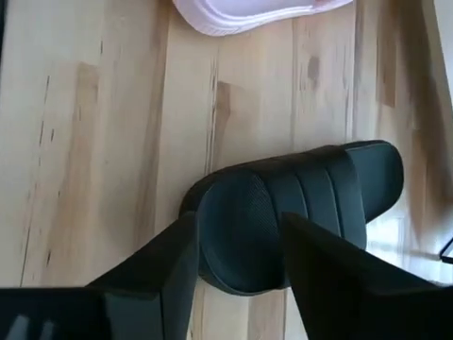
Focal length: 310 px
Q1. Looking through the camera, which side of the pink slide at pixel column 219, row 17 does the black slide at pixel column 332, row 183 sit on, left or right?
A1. right

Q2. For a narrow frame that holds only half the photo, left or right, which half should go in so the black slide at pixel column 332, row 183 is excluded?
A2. left

